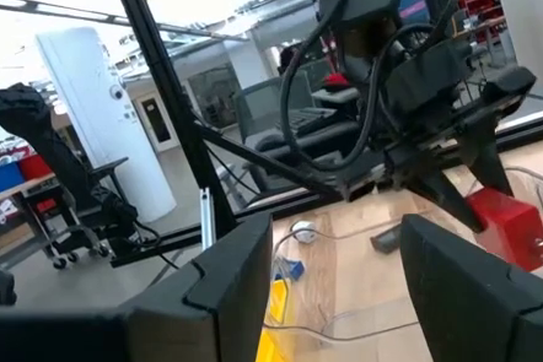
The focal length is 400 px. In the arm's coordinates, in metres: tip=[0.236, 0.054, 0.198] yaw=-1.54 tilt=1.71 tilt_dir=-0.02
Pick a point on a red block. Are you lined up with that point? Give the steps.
Red block: pixel (514, 238)
Going straight down, the gripper lands: below the image
Gap right in the image ≈ 0.108 m
Gap up in the image ≈ 0.156 m
Image right, in the arm's axes = (cos(yaw), sin(yaw)) = (cos(-1.54), sin(-1.54)) = (0.031, -1.000)
Image up, in the arm's axes = (-sin(yaw), cos(yaw)) = (1.000, 0.031)
Move = gap right × image right + gap up × image up = 0.108 × (0.031, -1.000) + 0.156 × (1.000, 0.031) = (0.159, -0.103) m
Goal = tip + move = (0.236, 0.054) + (0.159, -0.103) = (0.395, -0.049) m
Length of the move = √(0.159² + (-0.103)²) = 0.189 m
Lined up (within 0.02 m)? 0.189 ≥ 0.02, so no
